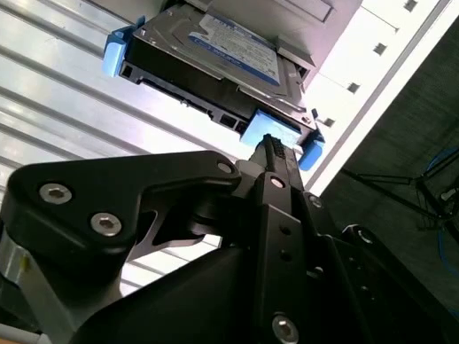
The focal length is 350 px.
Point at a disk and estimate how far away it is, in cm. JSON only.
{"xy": [215, 46], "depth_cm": 20.2}
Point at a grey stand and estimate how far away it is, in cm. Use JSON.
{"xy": [356, 51], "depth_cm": 30.8}
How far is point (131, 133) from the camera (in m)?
0.355
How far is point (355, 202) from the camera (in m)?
1.378
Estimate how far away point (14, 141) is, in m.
0.360
